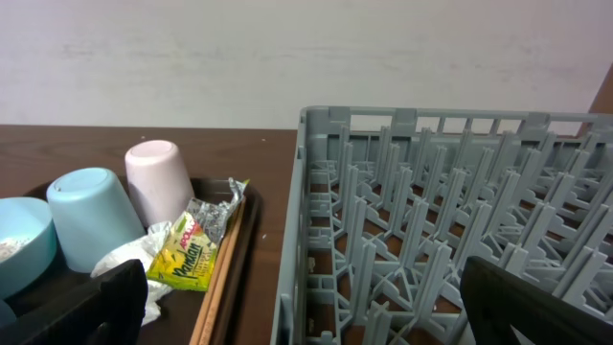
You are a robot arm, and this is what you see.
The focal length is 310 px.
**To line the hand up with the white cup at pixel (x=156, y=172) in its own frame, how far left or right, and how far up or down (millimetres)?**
To line the gripper up with the white cup at pixel (x=156, y=172) in its own frame, it should move 158 millimetres left and 66 millimetres down.

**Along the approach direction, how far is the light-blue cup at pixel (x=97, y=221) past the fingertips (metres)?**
Roughly 0.165 metres ahead of the tips.

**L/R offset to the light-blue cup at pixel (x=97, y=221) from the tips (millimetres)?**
Something like 191 millimetres left.

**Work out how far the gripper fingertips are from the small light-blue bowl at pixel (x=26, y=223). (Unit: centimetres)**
The fingertips are 38.7 centimetres from the small light-blue bowl at pixel (x=26, y=223).

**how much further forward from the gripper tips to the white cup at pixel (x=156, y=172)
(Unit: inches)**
Approx. 8.9 inches.

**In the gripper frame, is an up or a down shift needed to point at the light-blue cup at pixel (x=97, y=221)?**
In gripper coordinates, the vertical direction toward the light-blue cup at pixel (x=97, y=221) is down.

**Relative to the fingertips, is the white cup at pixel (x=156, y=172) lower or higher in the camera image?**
The white cup at pixel (x=156, y=172) is higher in the camera image.

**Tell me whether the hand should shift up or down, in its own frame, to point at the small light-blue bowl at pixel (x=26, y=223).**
In the gripper frame, the vertical direction toward the small light-blue bowl at pixel (x=26, y=223) is down.

